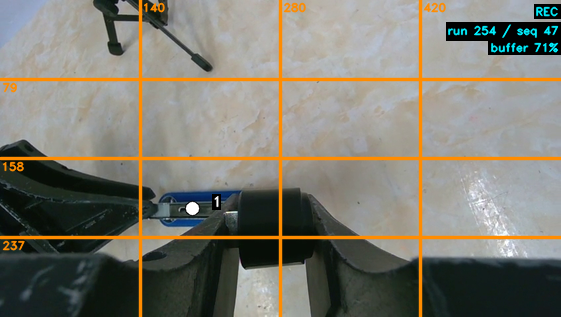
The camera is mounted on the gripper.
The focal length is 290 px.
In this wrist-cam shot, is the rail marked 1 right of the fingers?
No.
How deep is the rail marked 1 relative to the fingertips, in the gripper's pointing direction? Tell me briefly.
About 0.065 m.
